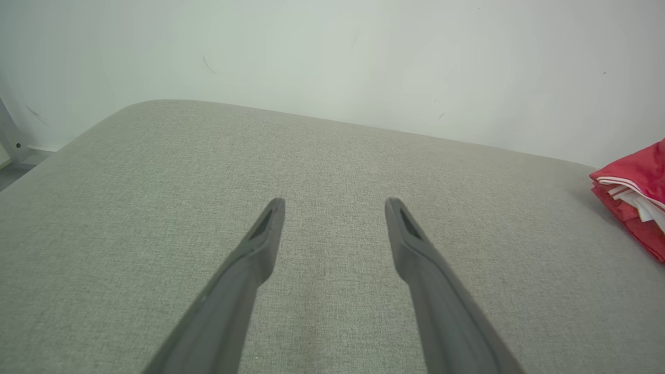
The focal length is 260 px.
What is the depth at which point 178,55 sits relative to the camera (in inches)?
21.21

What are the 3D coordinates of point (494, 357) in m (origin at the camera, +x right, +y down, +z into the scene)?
(0.034, 0.036, 0.049)

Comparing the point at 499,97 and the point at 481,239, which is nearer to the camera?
the point at 481,239

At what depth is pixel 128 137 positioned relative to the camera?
315 mm

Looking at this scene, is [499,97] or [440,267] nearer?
[440,267]

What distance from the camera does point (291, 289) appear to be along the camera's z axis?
7.60 inches

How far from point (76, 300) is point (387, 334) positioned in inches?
8.59

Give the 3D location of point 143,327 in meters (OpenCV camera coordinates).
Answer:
(-0.122, 0.097, 0.160)

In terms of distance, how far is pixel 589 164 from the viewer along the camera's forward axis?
30.06 inches

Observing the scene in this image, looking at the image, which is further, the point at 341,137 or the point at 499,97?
the point at 499,97

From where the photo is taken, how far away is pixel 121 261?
0.19m

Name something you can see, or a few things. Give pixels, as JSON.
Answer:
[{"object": "garment", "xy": [639, 176]}]

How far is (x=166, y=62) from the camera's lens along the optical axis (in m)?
0.55

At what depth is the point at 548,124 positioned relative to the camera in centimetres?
67.7

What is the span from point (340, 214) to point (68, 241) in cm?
22.8

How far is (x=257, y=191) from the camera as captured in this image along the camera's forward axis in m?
0.26

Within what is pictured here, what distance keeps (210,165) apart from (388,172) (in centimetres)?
21.5

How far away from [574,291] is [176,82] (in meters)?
0.76
